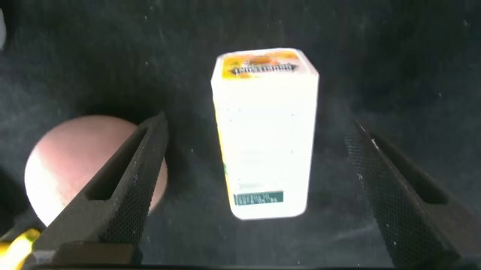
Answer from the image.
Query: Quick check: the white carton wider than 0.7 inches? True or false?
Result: True
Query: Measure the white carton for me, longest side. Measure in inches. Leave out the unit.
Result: 3.3
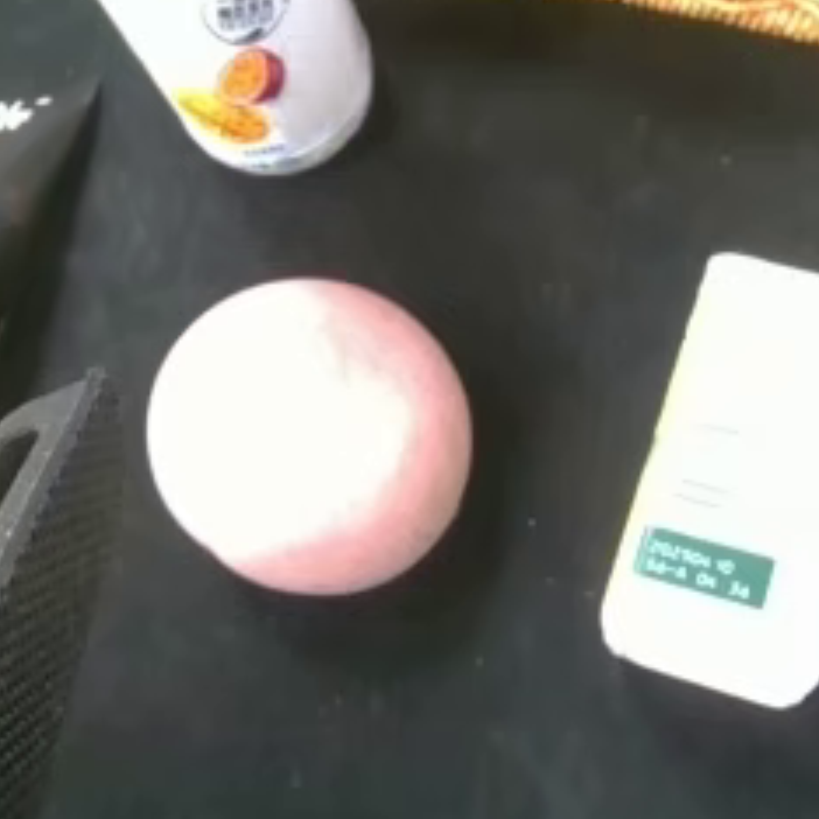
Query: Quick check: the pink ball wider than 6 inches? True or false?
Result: False
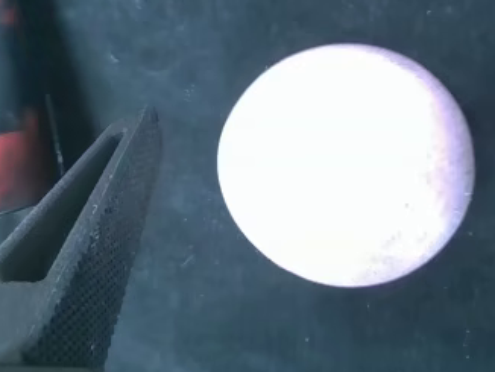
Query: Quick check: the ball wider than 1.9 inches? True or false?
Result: True
